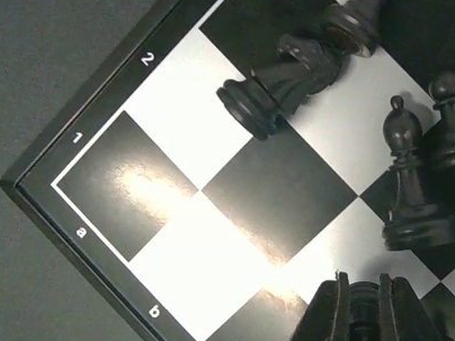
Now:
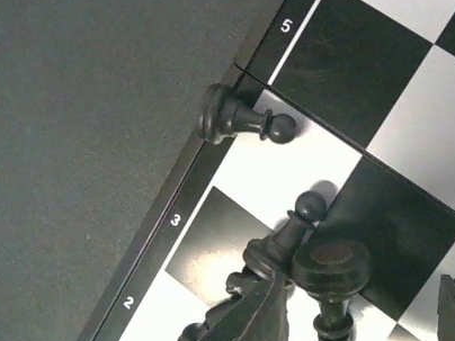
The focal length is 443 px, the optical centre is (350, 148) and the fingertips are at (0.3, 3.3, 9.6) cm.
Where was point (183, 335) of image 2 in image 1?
[225, 86]
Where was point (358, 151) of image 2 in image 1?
out of view
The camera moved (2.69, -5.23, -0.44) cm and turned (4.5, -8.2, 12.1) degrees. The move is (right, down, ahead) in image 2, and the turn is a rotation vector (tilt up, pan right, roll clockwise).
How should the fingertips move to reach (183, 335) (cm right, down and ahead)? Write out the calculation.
In image 1: (225, 86)
Lens distortion: small
Without the rotation = (225, 86) rotated by (-4.5, 8.2, -12.1) degrees = (285, 142)
Parallax in y = 142 - 335 = -193 px
Pixels from centre = 142 - 148 = -6 px
Depth = (focal length * move down - pixels from centre * move ahead) / parallax = (443 * (-5.23) - (-6) * (-0.44)) / (-193) = (-2316.89 - 2.64) / (-193) = -2319.53 / (-193) = 12.0 cm
Right of the camera = (x - centre x) * depth / focal length = (183 - 350) * 12.0 / 443 = -4.5 cm
Down from the camera = (y - centre y) * depth / focal length = (335 - 148) * 12.0 / 443 = 5.1 cm
From the fingertips = (right, down, depth) - fingertips = (-4.5, 5.1, 12.0) - (0.3, 3.3, 9.6) = (-4.8, 1.8, 2.4) cm
Between the fingers? no
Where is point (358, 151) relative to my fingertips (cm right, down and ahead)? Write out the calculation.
In image 1: out of view, so can't triangulate
Estimated depth: about 11.5 cm
Right of the camera = (x - centre x) * depth / focal length = (358 - 350) * 11.5 / 443 = 0.2 cm
Down from the camera = (y - centre y) * depth / focal length = (151 - 148) * 11.5 / 443 = 0.1 cm
From the fingertips = (right, down, depth) - fingertips = (0.2, 0.1, 11.5) - (0.3, 3.3, 9.6) = (-0.1, -3.2, 1.9) cm
Between the fingers? no
